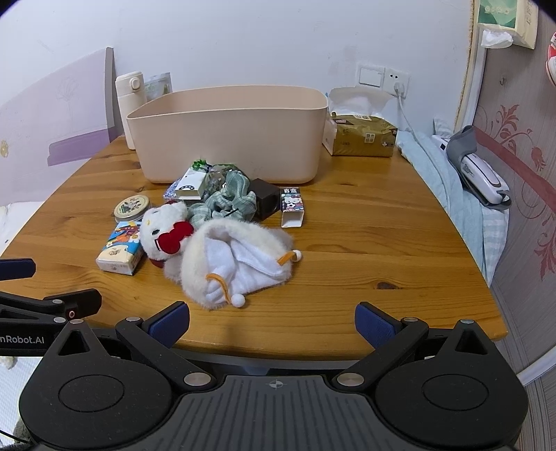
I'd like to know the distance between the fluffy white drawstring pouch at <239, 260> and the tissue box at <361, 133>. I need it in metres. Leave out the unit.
0.339

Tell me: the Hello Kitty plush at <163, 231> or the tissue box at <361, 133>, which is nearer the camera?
Hello Kitty plush

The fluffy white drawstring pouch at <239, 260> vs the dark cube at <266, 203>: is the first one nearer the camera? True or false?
True.

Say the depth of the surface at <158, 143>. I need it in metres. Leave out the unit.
0.307

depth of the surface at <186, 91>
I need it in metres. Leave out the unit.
0.420

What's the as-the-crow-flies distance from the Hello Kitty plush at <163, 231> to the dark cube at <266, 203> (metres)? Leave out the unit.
0.124

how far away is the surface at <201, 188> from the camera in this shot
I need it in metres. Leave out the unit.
0.299

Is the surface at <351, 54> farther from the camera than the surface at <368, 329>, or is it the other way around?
surface at <351, 54>

